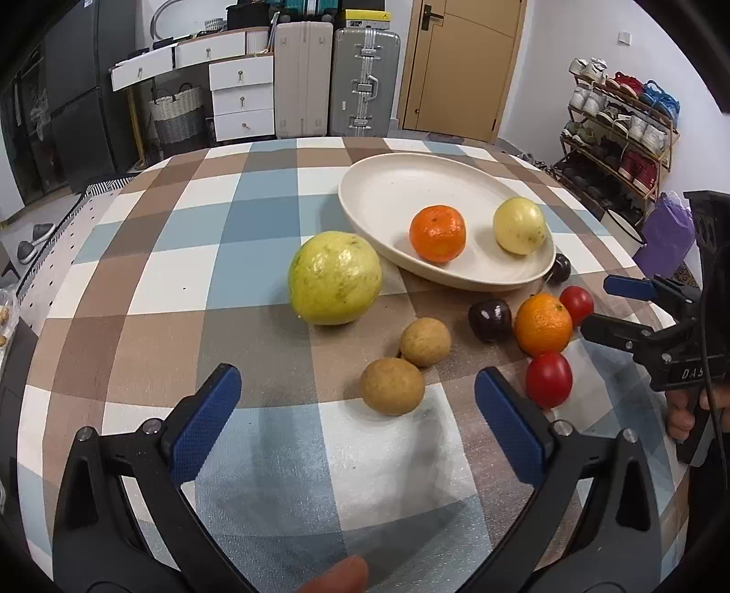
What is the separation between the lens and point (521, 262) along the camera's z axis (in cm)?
21.0

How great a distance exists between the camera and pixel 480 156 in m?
0.399

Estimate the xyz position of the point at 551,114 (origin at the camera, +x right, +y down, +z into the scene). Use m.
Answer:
(1.418, -1.245, 1.382)

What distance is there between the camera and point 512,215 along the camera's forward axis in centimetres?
19.1

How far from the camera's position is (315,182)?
27.5 centimetres

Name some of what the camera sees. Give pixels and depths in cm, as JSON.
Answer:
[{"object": "larger guava", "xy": [334, 277], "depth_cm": 13.0}]

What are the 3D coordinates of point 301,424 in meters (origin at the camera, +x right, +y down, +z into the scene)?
(-0.026, 0.066, 0.120)

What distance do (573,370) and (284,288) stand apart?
0.685 feet

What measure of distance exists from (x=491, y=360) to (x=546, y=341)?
0.037 metres

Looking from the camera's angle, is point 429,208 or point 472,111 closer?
point 429,208

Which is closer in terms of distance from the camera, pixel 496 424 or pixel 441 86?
pixel 496 424

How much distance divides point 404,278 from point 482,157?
1.116ft

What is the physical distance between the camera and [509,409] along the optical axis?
0.248ft

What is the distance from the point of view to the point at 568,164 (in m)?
1.229

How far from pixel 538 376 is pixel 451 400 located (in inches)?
1.99

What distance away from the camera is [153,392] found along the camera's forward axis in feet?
0.381

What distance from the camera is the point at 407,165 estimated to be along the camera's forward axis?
0.286 metres

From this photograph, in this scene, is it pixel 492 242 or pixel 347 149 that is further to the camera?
pixel 347 149
